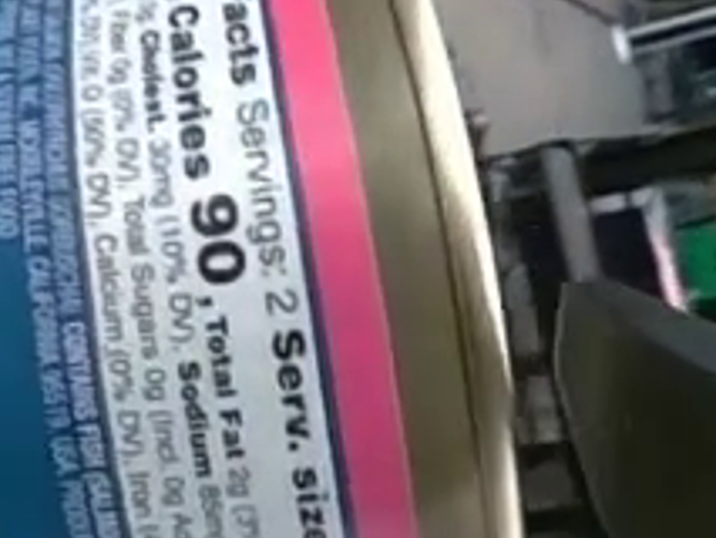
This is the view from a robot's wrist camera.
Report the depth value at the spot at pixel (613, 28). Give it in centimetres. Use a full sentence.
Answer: Measured from the camera, the spot at pixel (613, 28) is 638.8cm away.
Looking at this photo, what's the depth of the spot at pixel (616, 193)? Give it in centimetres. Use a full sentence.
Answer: Relative to the camera, the spot at pixel (616, 193) sits at a depth of 120.5cm.
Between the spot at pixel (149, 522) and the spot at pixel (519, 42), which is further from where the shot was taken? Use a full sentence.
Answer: Of the spot at pixel (519, 42) and the spot at pixel (149, 522), the one sitting further away is the spot at pixel (519, 42).
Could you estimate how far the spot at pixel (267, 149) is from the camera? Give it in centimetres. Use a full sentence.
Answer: The camera is separated from the spot at pixel (267, 149) by 8.2cm.
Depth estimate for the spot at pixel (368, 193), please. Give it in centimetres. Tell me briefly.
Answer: The spot at pixel (368, 193) is at a depth of 8.2cm.
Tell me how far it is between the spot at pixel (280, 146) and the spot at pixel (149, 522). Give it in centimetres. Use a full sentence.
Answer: The spot at pixel (280, 146) and the spot at pixel (149, 522) are 3.1cm apart.
